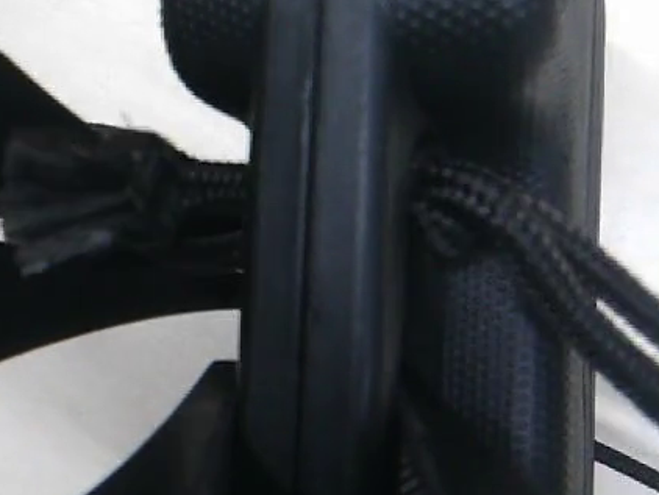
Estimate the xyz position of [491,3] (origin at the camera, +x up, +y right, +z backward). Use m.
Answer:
(0.029, 0.019, -0.093)

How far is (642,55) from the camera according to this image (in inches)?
10.88

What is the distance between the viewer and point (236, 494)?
78 mm

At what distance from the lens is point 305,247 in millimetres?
93

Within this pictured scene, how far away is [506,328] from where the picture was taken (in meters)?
0.110

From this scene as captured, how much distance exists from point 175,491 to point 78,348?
0.824 ft

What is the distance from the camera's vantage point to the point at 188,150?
308 mm

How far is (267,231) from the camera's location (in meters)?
0.094

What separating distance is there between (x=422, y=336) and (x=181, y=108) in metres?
0.222

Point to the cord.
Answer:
[573,281]

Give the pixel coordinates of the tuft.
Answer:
(72, 202)

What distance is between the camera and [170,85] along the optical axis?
0.311 metres

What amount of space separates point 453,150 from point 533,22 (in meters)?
0.025

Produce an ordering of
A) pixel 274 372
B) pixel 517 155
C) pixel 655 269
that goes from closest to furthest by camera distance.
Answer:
pixel 274 372 → pixel 517 155 → pixel 655 269

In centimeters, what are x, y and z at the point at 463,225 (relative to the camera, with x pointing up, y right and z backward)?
(0.3, 1.9, -11.1)

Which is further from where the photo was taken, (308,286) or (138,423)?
(138,423)

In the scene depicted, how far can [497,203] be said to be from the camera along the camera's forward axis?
0.109m

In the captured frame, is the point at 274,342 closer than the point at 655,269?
Yes
